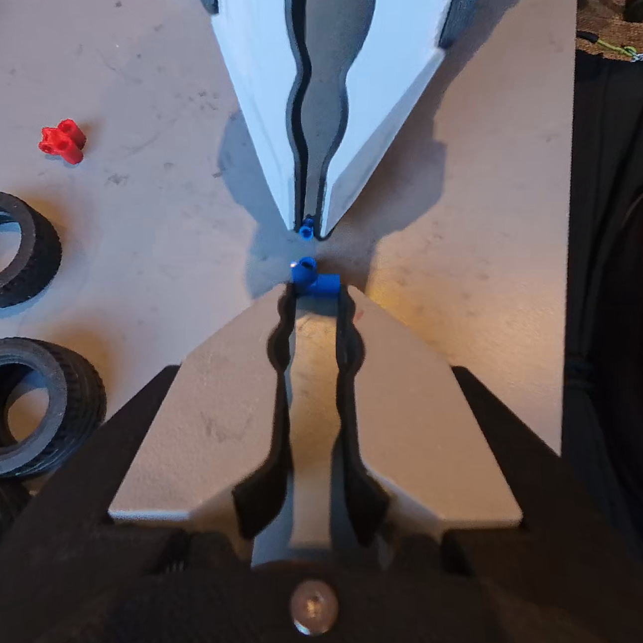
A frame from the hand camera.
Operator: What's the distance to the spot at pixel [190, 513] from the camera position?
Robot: 0.063 m
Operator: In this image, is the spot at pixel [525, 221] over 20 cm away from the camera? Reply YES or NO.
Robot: NO
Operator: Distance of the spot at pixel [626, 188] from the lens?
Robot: 0.257 m
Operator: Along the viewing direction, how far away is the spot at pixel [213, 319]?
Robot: 0.152 m
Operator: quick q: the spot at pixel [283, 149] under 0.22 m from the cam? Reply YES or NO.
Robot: YES
